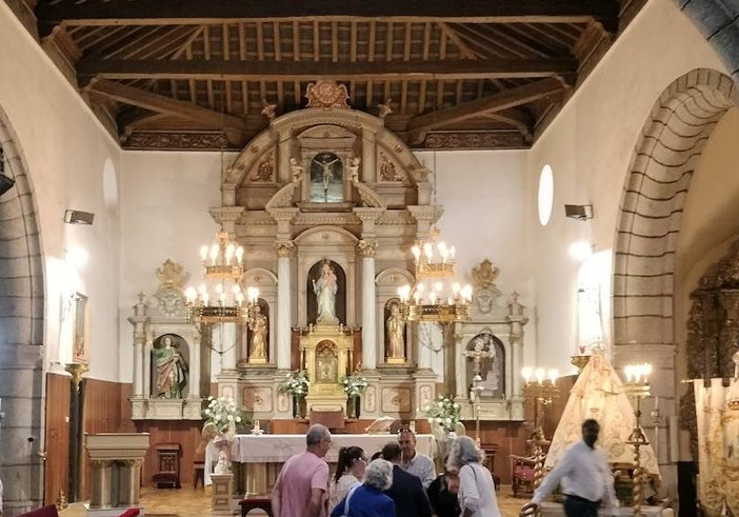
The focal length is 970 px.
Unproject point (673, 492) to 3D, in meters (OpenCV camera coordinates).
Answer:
(3.43, 2.65, 11.05)

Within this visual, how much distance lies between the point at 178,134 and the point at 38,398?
751 cm

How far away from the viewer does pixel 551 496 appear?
9630 millimetres

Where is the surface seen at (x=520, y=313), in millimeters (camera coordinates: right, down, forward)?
(2693, 988, 17481)

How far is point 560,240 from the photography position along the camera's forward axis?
600 inches

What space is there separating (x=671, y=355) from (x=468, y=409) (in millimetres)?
6269

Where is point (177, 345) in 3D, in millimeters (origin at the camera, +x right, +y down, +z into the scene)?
(-3487, 1586, 17389)

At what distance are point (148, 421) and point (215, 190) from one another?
4.40 m

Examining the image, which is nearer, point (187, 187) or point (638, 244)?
point (638, 244)

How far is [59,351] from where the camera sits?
1298 centimetres

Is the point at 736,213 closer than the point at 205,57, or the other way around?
the point at 736,213

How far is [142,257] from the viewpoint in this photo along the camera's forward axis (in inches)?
691

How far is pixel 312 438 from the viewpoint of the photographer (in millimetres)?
6350

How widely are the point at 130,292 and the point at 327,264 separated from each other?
11.9 ft

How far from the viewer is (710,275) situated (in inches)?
476

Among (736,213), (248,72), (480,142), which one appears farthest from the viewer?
(480,142)

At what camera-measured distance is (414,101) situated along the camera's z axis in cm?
1815

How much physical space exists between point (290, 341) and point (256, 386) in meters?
1.03

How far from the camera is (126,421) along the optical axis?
55.3 feet

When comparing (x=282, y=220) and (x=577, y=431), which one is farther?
(x=282, y=220)

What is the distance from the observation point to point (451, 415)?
540 inches

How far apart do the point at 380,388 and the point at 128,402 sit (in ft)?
14.7

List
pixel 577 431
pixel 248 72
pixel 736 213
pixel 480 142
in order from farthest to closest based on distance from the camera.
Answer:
1. pixel 480 142
2. pixel 248 72
3. pixel 736 213
4. pixel 577 431
